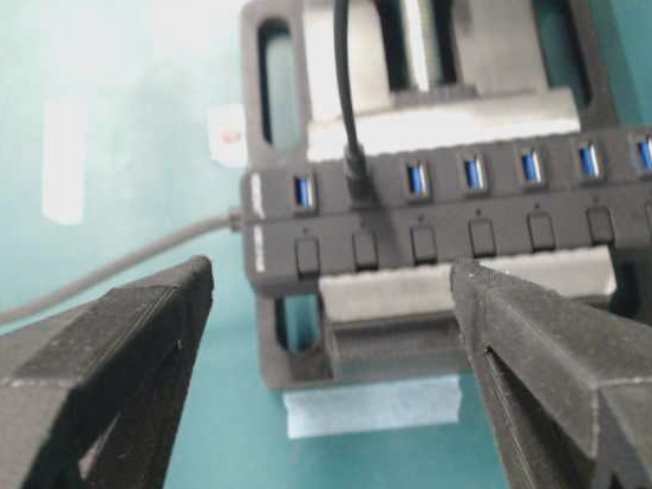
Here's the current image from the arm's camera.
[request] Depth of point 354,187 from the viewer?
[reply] About 27.6 cm from the camera.
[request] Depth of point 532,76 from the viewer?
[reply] About 32.2 cm from the camera.
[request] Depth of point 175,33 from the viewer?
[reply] About 37.7 cm from the camera.
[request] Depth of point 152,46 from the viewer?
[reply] About 37.5 cm from the camera.
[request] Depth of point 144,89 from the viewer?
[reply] About 36.8 cm from the camera.
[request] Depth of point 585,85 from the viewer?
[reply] About 34.7 cm from the camera.
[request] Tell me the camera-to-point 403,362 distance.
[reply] Its depth is about 27.8 cm.
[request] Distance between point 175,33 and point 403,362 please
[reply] About 20.3 cm apart.
